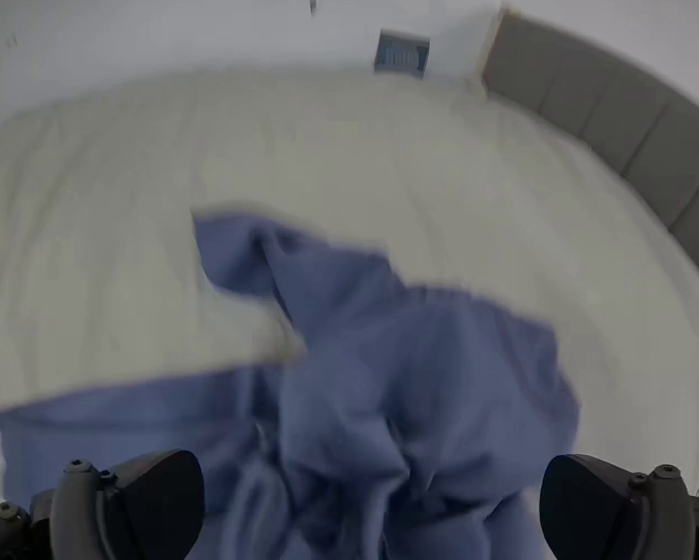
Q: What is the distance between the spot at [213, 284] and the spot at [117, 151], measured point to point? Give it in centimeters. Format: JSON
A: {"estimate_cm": 32.3}
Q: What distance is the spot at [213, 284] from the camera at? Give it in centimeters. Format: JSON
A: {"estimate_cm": 24.6}
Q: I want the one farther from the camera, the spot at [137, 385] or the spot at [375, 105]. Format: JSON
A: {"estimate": "spot at [375, 105]"}
